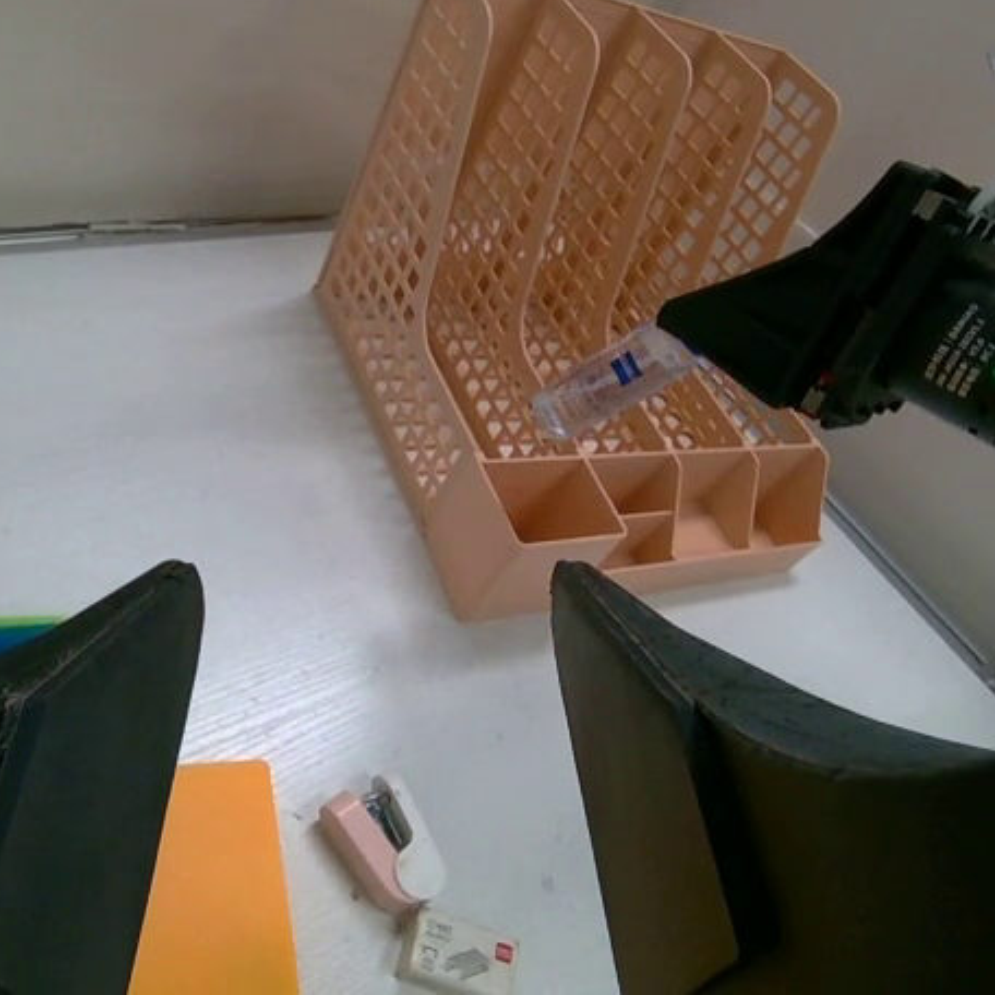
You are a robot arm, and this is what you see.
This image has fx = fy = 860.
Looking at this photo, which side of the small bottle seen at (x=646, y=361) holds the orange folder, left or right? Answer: left
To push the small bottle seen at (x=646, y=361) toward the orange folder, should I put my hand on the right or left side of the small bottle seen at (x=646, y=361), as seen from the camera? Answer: right
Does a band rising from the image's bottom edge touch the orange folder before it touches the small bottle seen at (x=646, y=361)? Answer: yes
